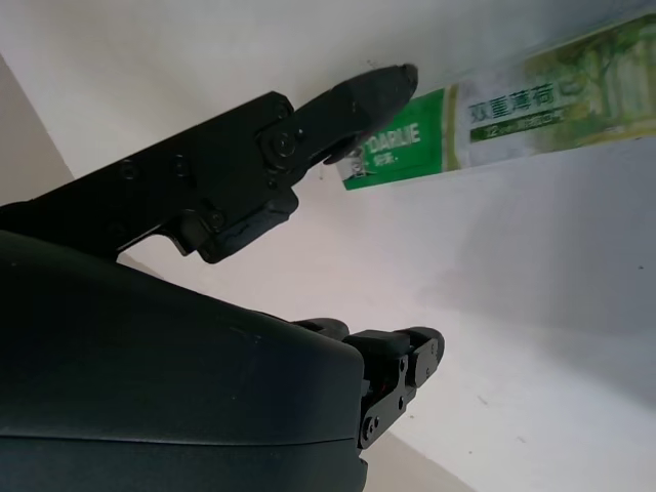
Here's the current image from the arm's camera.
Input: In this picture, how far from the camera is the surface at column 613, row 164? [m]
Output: The surface at column 613, row 164 sits about 0.158 meters away.
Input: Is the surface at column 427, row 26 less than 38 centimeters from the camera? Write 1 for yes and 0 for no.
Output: 1
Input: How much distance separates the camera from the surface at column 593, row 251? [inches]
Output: I'd say 7.2 inches.
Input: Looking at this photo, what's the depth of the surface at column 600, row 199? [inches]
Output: 6.6 inches.
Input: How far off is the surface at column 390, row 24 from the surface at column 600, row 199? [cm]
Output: Roughly 11.6 centimeters.
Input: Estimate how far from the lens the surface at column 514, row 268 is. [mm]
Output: 211 millimeters.
